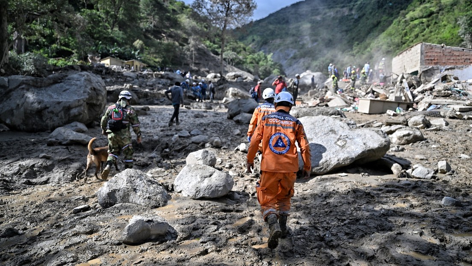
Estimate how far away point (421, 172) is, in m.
4.902
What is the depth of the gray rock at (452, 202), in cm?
376.8
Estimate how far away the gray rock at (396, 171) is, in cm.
505.9
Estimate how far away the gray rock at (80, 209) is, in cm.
382.2
